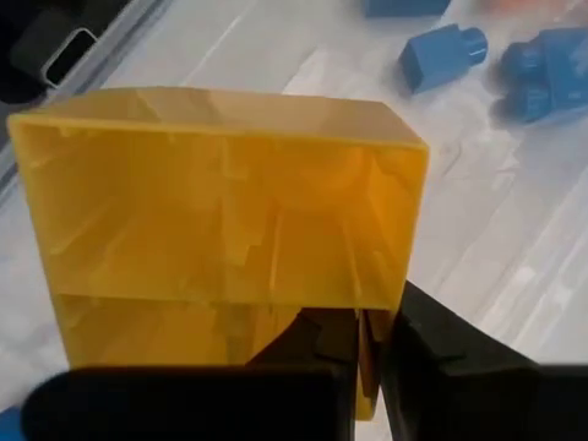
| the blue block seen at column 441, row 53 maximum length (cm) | 6.4 |
